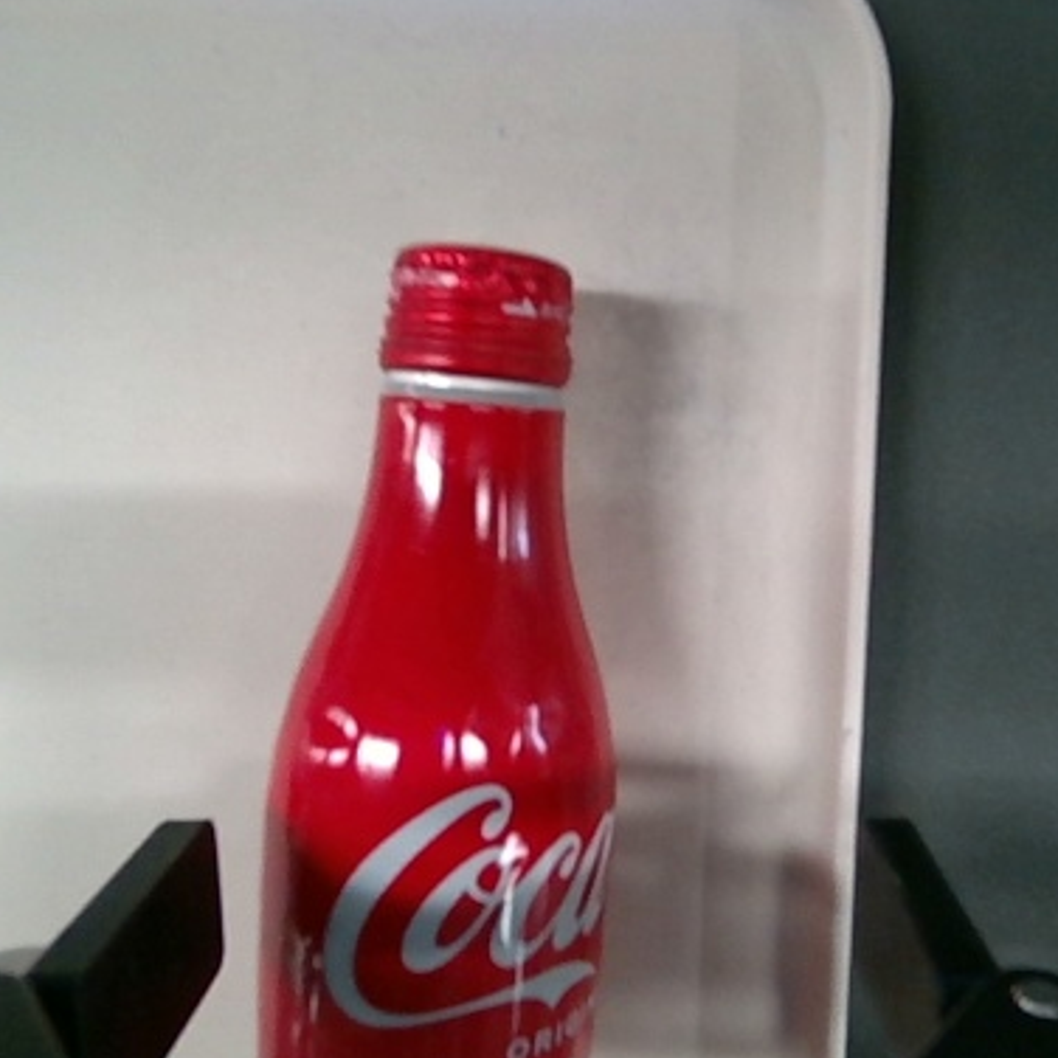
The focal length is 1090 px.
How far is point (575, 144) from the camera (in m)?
0.193
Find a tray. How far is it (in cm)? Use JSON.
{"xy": [54, 192], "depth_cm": 20.9}
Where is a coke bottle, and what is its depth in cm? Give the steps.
Position in the image: (443, 778)
Edges: (293, 690), (602, 705)
Span in the image = sqrt((602 - 293)^2 + (705 - 690)^2) = 309 px
Actual span ≈ 4.4 cm
Depth = focal length * actual span / span in the image = 1090 * 4.4 / 309 = 15.5 cm
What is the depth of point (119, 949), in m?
0.114
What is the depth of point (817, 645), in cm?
18.7
